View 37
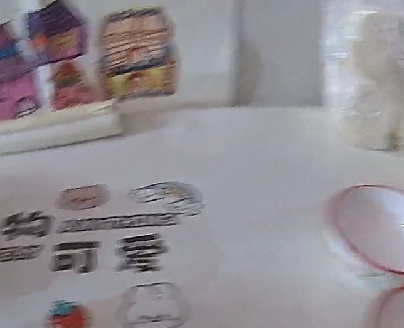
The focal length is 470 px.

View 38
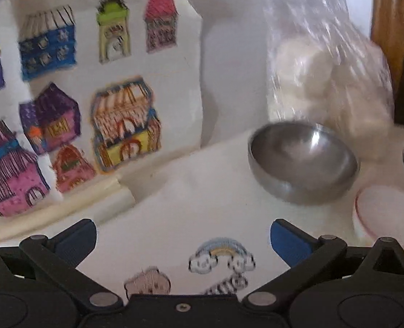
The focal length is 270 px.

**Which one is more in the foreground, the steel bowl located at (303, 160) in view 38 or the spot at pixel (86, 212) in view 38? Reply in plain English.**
The steel bowl located at (303, 160) in view 38 and the spot at pixel (86, 212) in view 38 differ in depth, and the closer of them is the spot at pixel (86, 212) in view 38.

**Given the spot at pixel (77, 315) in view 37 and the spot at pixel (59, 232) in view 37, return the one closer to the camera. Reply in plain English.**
Between the spot at pixel (77, 315) in view 37 and the spot at pixel (59, 232) in view 37, the one that comes first in depth is the spot at pixel (77, 315) in view 37.

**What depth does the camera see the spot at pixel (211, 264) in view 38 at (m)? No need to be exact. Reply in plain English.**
The camera depth at the spot at pixel (211, 264) in view 38 is 0.23 m.

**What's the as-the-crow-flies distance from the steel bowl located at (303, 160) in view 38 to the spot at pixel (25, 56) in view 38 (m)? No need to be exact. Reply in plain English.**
The distance of the steel bowl located at (303, 160) in view 38 from the spot at pixel (25, 56) in view 38 is about 0.31 m.

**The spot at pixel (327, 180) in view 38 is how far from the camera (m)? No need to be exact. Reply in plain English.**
The range from the camera to the spot at pixel (327, 180) in view 38 is 0.27 m.

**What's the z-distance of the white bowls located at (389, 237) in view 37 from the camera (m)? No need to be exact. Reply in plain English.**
The white bowls located at (389, 237) in view 37 appears at a camera distance of 0.32 m.

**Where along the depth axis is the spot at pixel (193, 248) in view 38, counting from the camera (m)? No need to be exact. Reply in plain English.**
Looking through the camera, the spot at pixel (193, 248) in view 38 is about 0.24 m away.

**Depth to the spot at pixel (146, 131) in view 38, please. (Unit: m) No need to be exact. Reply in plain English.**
The spot at pixel (146, 131) in view 38 has a depth from the camera of 0.30 m.

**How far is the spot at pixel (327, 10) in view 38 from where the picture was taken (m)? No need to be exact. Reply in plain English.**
The spot at pixel (327, 10) in view 38 lies at roughly 0.25 m from the camera.

